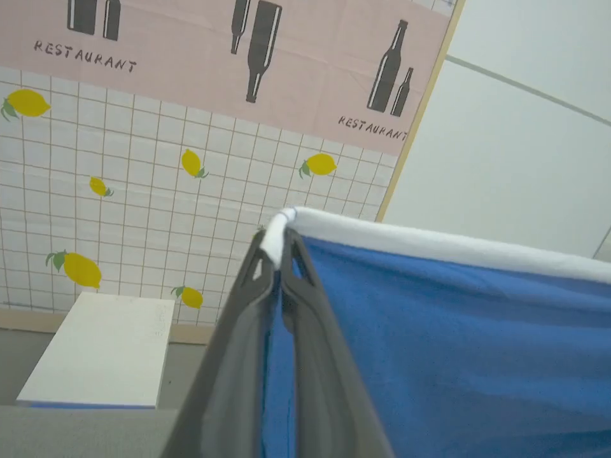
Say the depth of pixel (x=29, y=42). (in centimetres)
It's about 45 cm away.
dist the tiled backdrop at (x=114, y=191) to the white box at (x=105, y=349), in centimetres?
Best guess: 32 cm.
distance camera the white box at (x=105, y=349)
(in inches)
Depth: 22 in.
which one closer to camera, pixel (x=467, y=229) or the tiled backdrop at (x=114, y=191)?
The tiled backdrop at (x=114, y=191), it seems.
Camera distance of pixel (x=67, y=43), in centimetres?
47 cm from the camera.
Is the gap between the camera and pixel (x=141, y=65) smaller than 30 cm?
No
